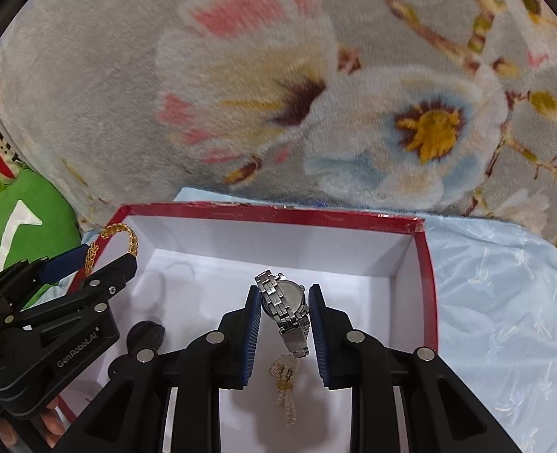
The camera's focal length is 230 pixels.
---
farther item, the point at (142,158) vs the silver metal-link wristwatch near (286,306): point at (142,158)
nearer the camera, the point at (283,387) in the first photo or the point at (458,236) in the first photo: point at (283,387) in the first photo
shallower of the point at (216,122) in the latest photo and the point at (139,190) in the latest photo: point at (216,122) in the latest photo
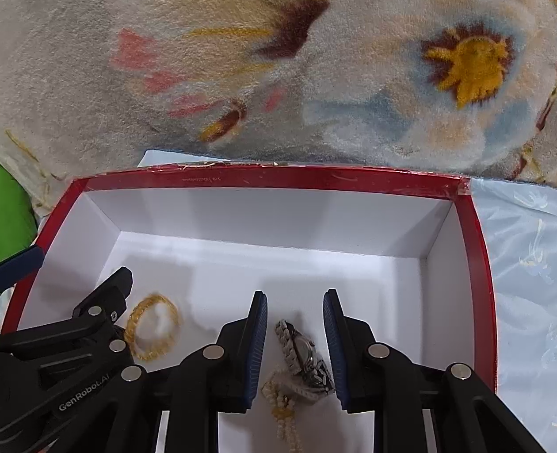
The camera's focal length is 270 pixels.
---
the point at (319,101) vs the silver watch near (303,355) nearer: silver watch near (303,355)
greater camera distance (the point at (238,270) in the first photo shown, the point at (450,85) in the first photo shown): point at (238,270) in the first photo shown
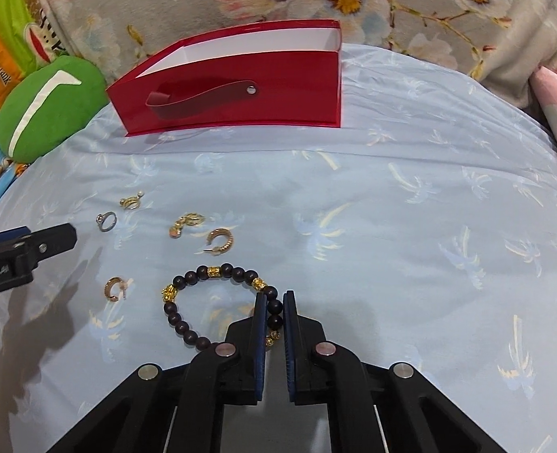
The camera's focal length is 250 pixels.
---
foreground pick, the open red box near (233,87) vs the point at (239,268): point at (239,268)
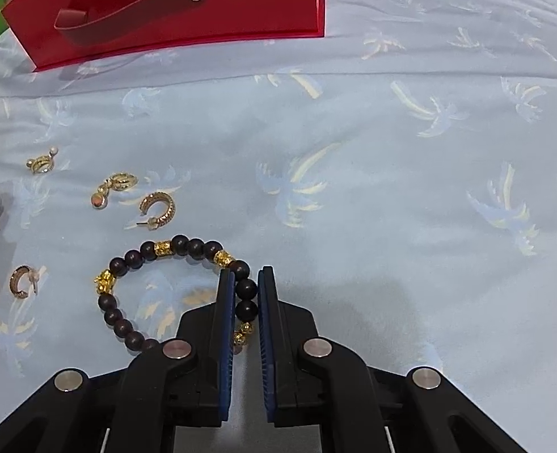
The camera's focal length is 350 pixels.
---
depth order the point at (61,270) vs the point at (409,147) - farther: point at (409,147)
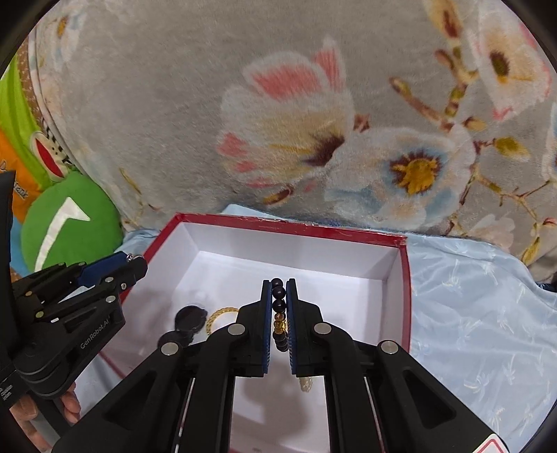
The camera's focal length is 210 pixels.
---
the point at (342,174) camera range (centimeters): 26.5
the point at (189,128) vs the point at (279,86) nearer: point at (279,86)
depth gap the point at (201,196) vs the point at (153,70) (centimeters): 18.1
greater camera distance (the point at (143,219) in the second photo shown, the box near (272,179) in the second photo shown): point at (143,219) in the second photo shown
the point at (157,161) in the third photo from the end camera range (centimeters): 23.0
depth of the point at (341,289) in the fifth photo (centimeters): 27.7
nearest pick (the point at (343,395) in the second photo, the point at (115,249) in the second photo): point at (343,395) in the second photo
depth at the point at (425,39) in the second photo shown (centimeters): 12.3
